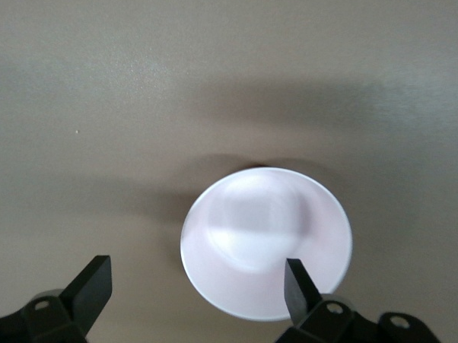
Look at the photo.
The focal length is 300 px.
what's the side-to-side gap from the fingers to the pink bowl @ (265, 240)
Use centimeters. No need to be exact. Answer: Best guess: 5 cm to the right.
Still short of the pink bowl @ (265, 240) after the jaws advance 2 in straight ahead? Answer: Yes
